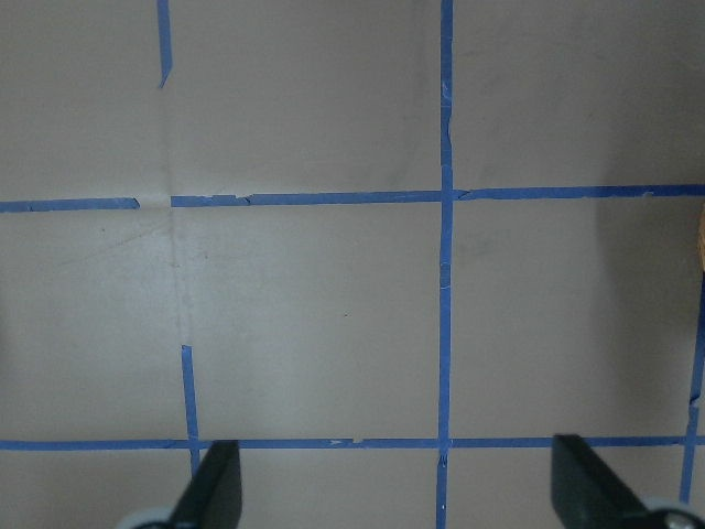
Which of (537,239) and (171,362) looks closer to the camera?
(537,239)

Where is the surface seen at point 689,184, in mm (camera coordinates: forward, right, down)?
(448, 294, -70)

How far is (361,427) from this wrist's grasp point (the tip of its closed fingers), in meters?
0.351

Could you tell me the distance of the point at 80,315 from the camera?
48.7 cm

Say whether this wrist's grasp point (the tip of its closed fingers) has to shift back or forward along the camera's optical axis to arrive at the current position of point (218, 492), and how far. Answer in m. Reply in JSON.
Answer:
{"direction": "back", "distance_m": 0.037}

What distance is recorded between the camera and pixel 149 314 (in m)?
0.485

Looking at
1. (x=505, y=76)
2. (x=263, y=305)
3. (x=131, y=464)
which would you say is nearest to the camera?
(x=505, y=76)

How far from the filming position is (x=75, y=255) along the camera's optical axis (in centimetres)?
47.7

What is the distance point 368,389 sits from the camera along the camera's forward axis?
0.490m

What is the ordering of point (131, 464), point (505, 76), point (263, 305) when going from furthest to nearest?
point (131, 464) > point (263, 305) > point (505, 76)

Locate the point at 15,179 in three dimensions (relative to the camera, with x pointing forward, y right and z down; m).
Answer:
(0.467, -0.310, -0.078)

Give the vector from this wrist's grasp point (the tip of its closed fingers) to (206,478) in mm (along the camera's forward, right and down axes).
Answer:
(-37, -47, -6)

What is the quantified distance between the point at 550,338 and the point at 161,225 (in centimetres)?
37.4

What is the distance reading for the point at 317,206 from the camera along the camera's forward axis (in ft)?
1.516

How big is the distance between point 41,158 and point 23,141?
0.021m

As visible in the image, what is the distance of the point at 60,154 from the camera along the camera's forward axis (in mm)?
462

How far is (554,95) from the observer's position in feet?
1.443

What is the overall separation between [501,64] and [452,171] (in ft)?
0.322

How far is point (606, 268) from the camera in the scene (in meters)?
0.463

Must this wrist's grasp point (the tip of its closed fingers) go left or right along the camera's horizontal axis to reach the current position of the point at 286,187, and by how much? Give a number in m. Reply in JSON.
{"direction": "left", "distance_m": 0.073}

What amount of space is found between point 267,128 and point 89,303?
23.6 centimetres

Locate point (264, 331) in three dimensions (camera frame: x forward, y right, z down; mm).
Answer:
(484, -85, 63)

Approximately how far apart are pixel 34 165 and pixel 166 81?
146 mm

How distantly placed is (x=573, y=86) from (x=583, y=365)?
0.252m

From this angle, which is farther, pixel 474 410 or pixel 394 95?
pixel 474 410

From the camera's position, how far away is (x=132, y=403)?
50.1cm

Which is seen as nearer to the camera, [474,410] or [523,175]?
[523,175]
